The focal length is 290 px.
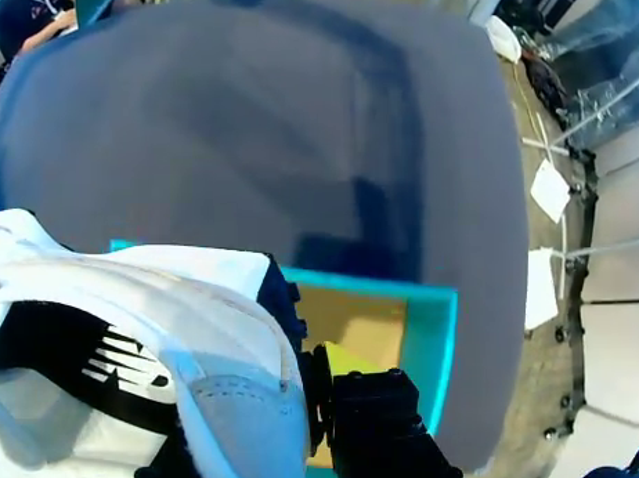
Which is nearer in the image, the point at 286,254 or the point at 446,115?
the point at 286,254

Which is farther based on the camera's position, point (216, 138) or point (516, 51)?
point (516, 51)

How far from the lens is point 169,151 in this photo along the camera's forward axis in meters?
0.43

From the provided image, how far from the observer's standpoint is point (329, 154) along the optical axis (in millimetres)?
437

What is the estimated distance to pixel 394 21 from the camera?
0.50 meters

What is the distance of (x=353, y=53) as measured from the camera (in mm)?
474

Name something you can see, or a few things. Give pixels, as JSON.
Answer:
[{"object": "white shoe", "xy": [158, 315]}]

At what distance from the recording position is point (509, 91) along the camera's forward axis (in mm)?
1376

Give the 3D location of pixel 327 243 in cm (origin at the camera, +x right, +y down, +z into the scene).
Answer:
(1.1, 0.7, 41.5)

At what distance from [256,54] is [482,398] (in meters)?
0.73

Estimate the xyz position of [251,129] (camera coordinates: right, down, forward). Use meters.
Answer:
(-0.109, -0.178, 0.441)

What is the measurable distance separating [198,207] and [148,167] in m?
0.13

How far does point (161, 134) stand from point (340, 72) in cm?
34.0

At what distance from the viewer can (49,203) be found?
0.41 metres

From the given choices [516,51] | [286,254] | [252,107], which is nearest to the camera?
[286,254]

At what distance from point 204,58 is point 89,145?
0.29 meters

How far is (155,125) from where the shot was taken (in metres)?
0.44

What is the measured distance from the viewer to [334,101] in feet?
1.49
